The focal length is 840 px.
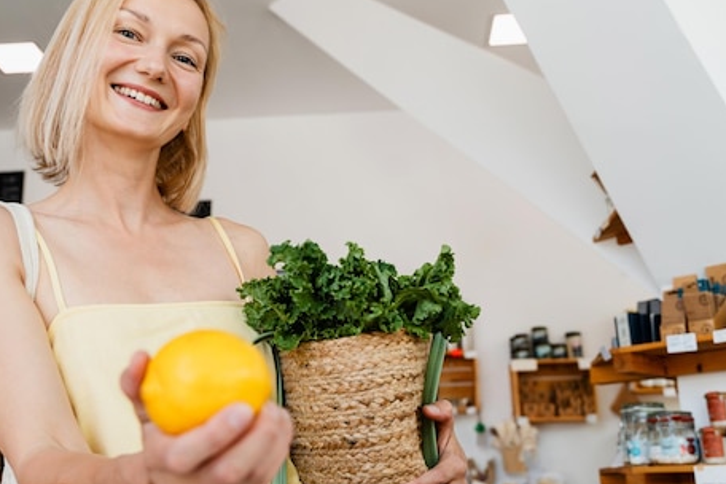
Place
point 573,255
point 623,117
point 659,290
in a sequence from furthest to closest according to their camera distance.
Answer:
1. point 573,255
2. point 659,290
3. point 623,117

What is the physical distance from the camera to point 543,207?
10.5ft

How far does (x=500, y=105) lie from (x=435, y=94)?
0.91 ft

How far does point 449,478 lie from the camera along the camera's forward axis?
1028mm

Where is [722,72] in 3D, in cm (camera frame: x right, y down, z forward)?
(94, -44, 225)

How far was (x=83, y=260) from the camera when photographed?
1.13 metres

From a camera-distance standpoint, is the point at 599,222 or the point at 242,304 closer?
the point at 242,304

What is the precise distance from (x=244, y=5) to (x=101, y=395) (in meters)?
3.04

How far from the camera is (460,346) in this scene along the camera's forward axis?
4530mm

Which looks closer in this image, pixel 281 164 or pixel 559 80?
pixel 559 80

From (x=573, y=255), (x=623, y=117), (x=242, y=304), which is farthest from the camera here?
(x=573, y=255)

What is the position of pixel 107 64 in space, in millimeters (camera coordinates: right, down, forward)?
(-359, -250, 1170)

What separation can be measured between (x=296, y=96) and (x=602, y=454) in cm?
252

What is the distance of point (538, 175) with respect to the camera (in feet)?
10.5

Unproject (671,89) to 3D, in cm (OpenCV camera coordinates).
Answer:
(83, -41, 231)

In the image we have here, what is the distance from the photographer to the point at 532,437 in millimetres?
4295

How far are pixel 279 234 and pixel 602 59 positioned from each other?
8.64 feet

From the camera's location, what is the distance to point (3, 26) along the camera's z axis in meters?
3.79

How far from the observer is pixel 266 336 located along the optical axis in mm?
1005

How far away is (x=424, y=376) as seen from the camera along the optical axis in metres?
1.03

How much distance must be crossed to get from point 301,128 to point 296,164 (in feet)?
0.77

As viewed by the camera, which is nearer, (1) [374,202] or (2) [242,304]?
(2) [242,304]

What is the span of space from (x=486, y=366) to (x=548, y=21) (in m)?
2.50
